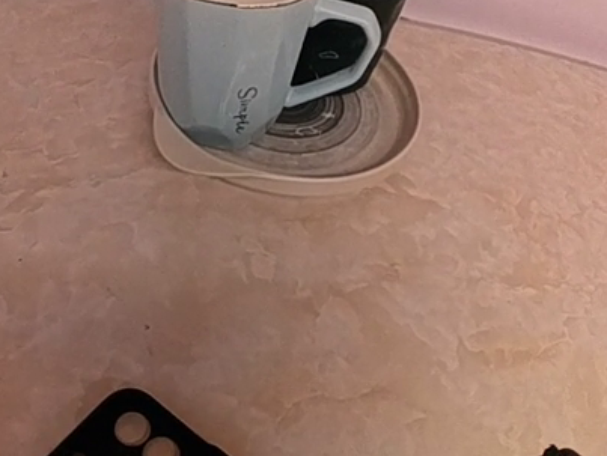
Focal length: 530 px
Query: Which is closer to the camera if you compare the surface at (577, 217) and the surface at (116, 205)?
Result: The surface at (116, 205)
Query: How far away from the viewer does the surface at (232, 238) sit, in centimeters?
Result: 29.2 cm
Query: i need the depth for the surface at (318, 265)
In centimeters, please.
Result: 29.3 cm
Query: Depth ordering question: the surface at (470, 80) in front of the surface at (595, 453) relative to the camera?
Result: No
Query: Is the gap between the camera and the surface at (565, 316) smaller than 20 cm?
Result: No
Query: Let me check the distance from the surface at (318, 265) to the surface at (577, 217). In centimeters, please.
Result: 21.4 cm
